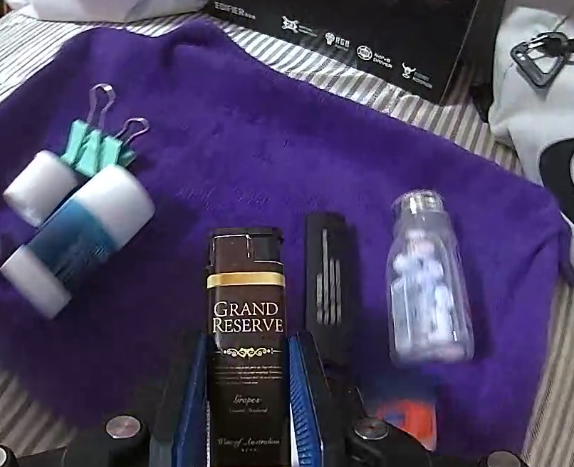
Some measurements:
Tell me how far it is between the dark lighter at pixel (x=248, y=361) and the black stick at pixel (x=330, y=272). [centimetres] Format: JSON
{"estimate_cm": 9.6}

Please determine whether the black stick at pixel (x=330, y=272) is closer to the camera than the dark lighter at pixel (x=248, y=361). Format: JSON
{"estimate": false}

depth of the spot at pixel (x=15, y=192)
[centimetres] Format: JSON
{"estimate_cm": 19.9}

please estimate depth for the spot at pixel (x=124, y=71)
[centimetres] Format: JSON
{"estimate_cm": 26.5}

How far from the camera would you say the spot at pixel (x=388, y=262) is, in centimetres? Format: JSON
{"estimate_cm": 21.0}

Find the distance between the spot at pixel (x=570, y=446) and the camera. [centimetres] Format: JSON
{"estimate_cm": 17.7}

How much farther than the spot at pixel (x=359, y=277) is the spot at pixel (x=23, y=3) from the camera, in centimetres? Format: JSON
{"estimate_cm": 11.8}

